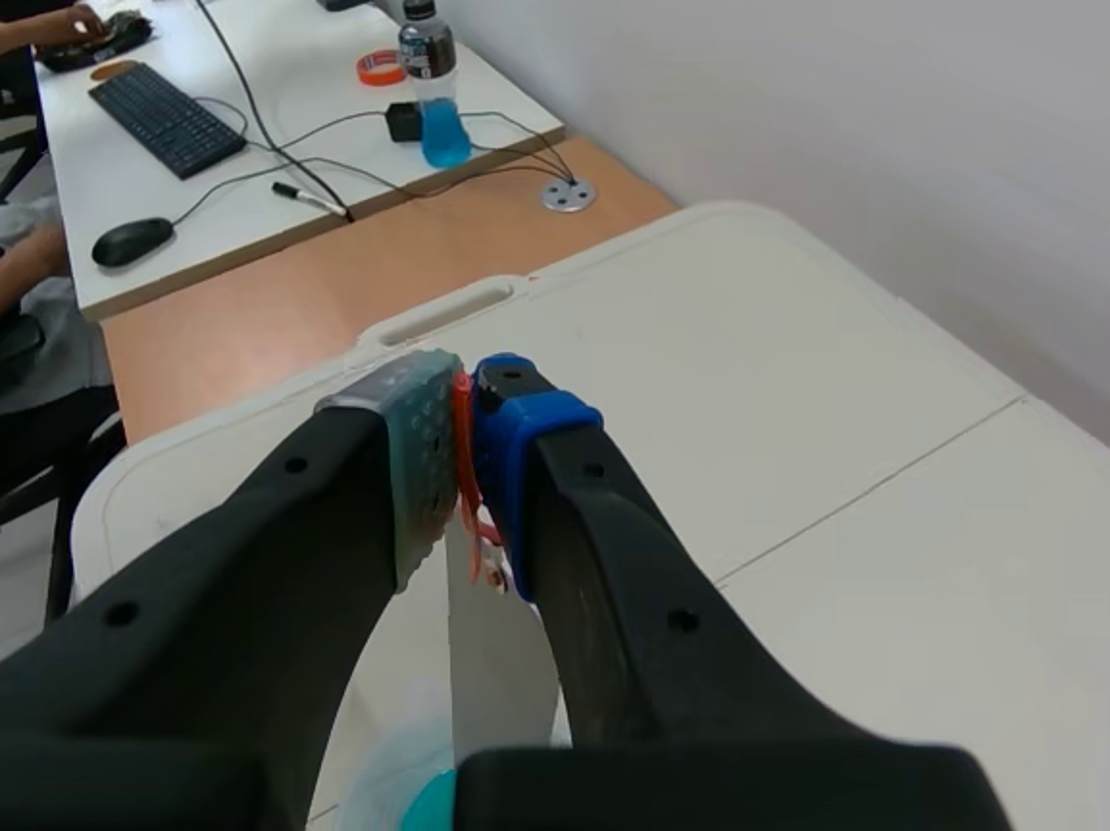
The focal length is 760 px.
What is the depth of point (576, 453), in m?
0.095
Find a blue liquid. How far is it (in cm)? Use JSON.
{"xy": [445, 139], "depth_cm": 104.3}
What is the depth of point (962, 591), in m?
0.376
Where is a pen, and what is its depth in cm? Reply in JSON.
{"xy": [287, 191], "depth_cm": 103.6}
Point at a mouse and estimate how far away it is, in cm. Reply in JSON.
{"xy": [133, 239], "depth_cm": 96.9}
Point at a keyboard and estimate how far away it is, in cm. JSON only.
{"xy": [185, 137], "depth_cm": 114.9}
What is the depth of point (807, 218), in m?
0.764
